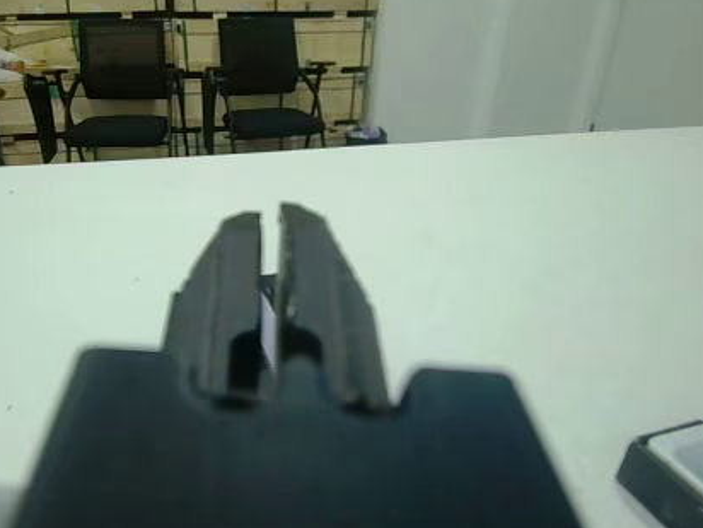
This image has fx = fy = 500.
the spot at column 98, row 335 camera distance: 11.0 inches
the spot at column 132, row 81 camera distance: 90.3 inches
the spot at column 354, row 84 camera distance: 109.6 inches
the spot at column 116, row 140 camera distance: 82.2 inches
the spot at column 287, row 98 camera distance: 105.0 inches
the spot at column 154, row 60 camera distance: 90.5 inches
